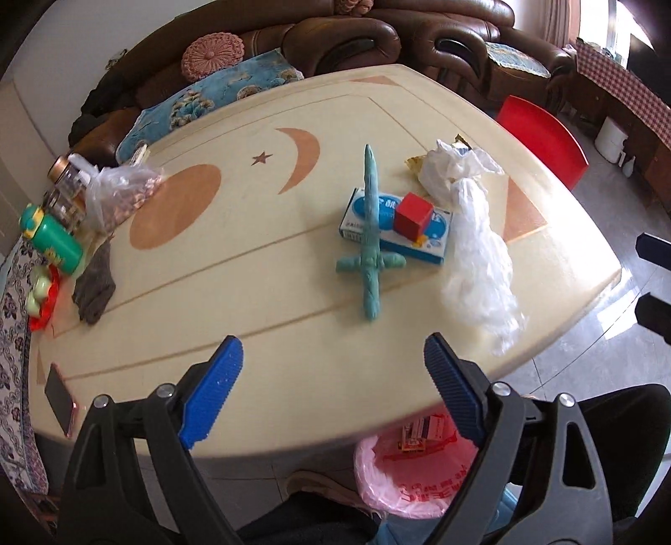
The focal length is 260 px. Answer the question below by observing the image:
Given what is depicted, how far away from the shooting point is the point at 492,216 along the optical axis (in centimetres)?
27.3

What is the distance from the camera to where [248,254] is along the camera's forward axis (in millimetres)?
293

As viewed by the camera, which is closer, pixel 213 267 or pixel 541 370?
pixel 213 267

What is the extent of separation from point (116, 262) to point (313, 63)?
1.034m

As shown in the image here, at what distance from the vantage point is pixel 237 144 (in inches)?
17.07

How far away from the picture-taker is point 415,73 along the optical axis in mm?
534

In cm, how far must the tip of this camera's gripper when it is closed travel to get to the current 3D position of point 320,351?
10.5

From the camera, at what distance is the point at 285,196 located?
33.3 centimetres

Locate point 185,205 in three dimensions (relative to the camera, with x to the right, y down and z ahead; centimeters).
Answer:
(-24.9, -10.8, 36.6)

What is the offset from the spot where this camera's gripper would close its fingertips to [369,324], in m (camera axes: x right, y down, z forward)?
(0.031, 0.015, 0.103)

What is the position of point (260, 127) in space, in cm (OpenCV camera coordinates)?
(-15.3, -29.1, 45.3)

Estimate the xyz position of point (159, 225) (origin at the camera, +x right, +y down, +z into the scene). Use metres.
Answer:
(-0.293, -0.075, 0.354)

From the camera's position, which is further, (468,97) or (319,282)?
(468,97)

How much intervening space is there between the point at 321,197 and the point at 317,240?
6.8cm

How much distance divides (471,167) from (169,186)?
51.0cm

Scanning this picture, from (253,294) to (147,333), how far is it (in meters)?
0.162

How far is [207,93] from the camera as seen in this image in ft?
2.730

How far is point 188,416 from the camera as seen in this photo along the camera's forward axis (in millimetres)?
60

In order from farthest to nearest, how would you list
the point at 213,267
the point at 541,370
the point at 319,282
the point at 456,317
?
the point at 541,370
the point at 213,267
the point at 319,282
the point at 456,317

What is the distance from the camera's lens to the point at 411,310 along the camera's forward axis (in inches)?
9.21

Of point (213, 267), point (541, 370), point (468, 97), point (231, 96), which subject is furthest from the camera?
point (468, 97)

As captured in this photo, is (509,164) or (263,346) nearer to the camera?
(263,346)

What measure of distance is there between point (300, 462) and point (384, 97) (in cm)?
90.4

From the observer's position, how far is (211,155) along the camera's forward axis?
0.433 meters

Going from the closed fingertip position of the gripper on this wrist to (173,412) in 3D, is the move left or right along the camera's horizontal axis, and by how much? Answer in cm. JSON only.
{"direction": "left", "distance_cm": 5.1}

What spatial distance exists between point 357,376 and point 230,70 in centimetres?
139.0

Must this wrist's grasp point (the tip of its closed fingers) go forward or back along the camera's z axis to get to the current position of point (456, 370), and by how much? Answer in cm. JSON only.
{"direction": "back", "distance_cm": 4.8}
